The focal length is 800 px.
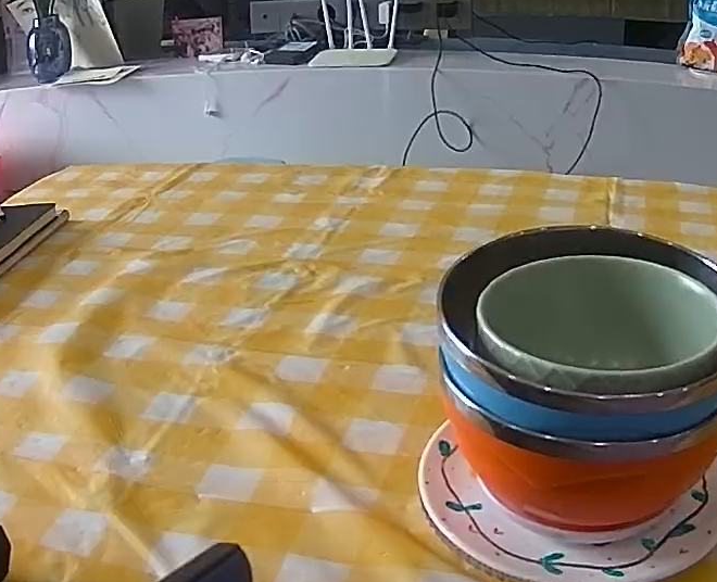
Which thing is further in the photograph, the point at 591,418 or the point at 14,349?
the point at 14,349

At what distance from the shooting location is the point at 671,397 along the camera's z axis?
25.7 centimetres

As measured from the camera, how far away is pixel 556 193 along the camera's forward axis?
725mm

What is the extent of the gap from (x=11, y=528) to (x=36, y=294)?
0.903 feet

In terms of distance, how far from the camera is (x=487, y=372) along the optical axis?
0.910ft

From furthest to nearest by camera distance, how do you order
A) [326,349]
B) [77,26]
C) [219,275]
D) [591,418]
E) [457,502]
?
[77,26] > [219,275] > [326,349] > [457,502] > [591,418]

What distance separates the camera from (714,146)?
1.622 meters

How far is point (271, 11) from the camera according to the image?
2.035 metres

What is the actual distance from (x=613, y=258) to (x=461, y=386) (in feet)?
0.305

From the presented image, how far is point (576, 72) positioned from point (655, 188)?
40.45 inches

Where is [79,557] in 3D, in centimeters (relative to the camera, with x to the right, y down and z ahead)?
(-13.4, 12.0, 35.2)

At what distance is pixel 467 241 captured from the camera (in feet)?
2.087

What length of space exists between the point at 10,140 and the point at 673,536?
2.185 meters

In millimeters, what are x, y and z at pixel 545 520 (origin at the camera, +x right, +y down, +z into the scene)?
(73, 91, 307)

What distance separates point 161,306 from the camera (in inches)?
22.65

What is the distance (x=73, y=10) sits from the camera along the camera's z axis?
205.8 centimetres

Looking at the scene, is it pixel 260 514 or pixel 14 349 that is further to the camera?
pixel 14 349

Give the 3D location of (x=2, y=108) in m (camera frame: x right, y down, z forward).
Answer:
(-1.005, -0.518, 2.091)

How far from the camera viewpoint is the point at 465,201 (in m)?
0.715

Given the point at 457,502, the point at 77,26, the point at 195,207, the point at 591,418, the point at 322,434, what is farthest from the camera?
the point at 77,26

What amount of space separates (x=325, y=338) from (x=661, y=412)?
28.7 centimetres

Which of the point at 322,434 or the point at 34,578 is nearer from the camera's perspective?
the point at 34,578

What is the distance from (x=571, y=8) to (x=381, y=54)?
0.469 meters
